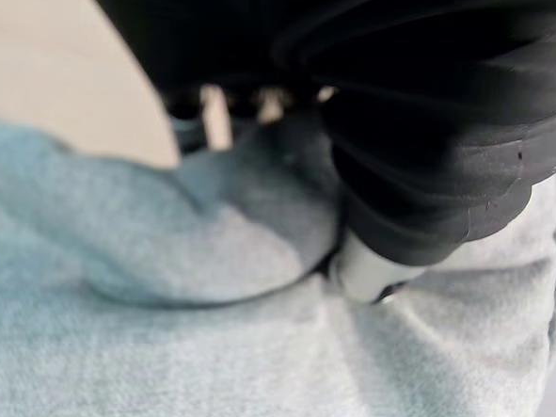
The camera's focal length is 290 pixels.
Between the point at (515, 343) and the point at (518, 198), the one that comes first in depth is the point at (518, 198).
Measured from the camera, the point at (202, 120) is 119 millimetres away.
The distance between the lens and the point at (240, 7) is 69 millimetres.
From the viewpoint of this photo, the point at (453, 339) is 88 millimetres away.
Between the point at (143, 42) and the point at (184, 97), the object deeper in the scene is the point at (184, 97).
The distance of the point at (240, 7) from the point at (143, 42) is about 32 millimetres.
